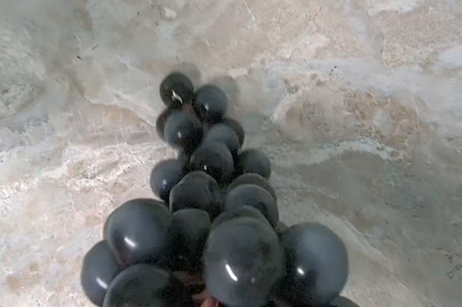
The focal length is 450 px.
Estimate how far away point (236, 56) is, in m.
0.257
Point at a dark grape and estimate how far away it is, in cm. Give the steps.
Position in the image: (213, 254)
Opposite edges: (203, 265), (283, 261)
Apparent size = √((283 − 203)² + (265 − 261)²) = 80 px
Real size ≈ 1.7 cm
Depth = focal length × real size / apparent size = 450 × 1.7 / 80 = 9.6 cm
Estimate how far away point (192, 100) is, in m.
0.231
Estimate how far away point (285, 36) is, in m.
0.261
